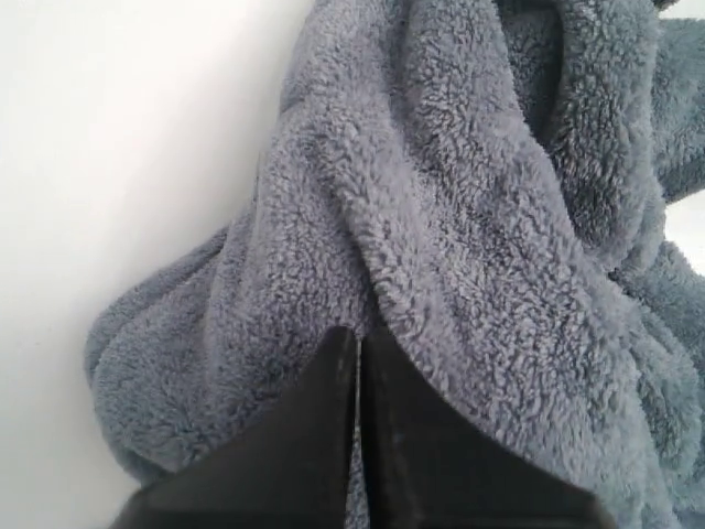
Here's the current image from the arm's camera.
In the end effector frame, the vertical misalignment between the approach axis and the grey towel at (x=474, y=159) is 42 mm up.
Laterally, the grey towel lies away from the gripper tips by 33 mm right.
